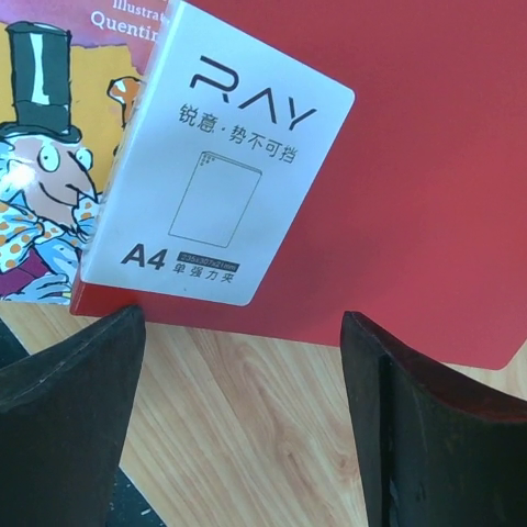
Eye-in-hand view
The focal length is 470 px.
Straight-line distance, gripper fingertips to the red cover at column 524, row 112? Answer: 121 millimetres
